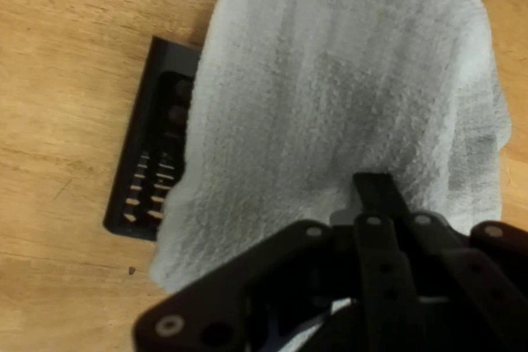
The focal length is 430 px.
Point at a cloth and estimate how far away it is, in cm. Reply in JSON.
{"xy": [347, 88], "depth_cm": 15.6}
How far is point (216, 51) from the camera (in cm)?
15.8
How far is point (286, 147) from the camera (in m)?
0.164
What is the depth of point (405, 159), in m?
0.158
